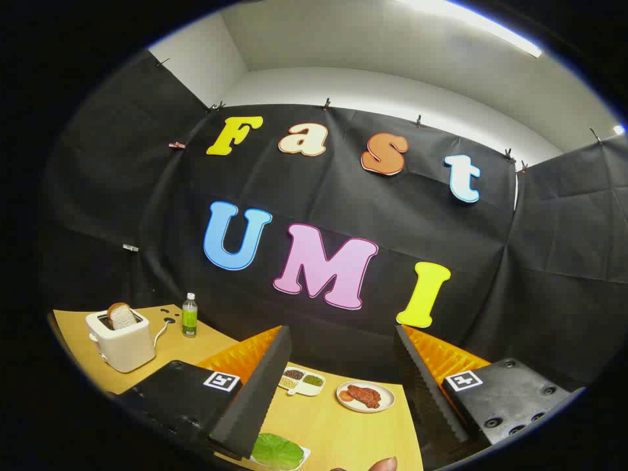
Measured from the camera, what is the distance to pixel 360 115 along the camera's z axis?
2.889 feet

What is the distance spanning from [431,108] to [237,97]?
1.27 m

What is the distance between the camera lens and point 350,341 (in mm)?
733

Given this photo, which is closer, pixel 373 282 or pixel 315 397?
pixel 315 397

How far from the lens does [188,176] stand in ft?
3.31

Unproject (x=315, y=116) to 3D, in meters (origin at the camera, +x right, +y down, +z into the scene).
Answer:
(-0.018, -0.688, 0.925)

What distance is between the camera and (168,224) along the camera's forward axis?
989 mm

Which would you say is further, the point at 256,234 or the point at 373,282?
the point at 256,234

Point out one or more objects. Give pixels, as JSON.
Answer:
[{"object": "person", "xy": [383, 464]}]

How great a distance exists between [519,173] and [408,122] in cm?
67.8

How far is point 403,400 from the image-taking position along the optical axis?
1.554ft

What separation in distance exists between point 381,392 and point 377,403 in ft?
0.29

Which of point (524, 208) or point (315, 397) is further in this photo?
point (524, 208)

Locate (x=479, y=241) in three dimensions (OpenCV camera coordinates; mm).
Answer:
(683, 23, 698)

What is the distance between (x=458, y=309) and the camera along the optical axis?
0.68 metres

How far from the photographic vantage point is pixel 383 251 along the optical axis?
2.515 feet

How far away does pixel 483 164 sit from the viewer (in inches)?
28.97

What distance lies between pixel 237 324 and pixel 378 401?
2.189 feet
